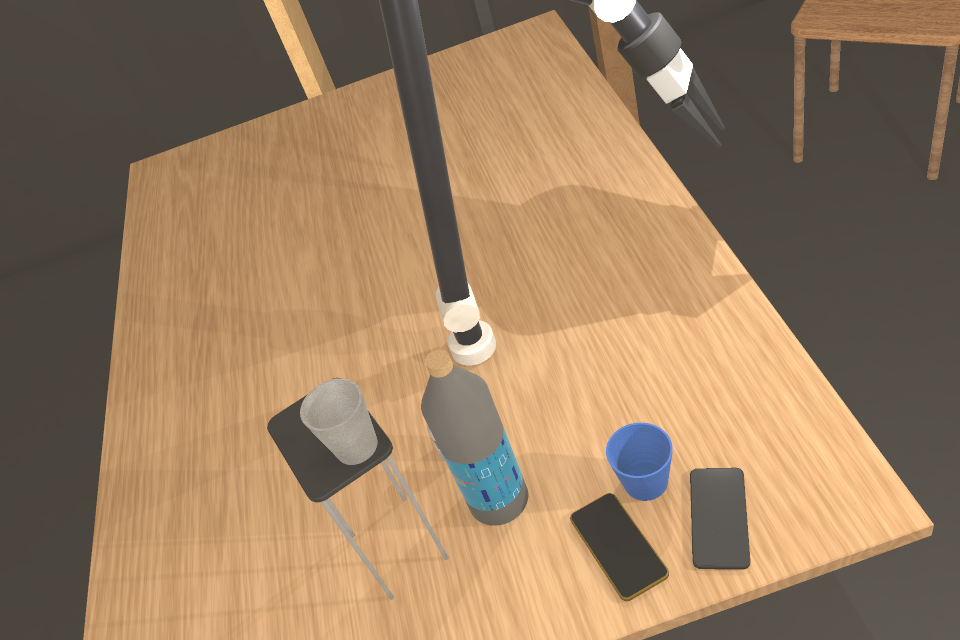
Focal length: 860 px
> Could you tell me the width of the bottle seen at x=473, y=441? Tell me briefly.
3.3 inches
> What gripper opening do I need for the phone seen at x=719, y=519? Answer in a sentence.
It's about 2.7 inches across.
> Could you tell me whether the cup seen at x=641, y=459 would fit into a gap 7.7 inches wide? (yes/no)
yes
> From this vantage point, how far off is the bottle seen at x=473, y=441? Tell me briefly.
Roughly 42.0 inches.
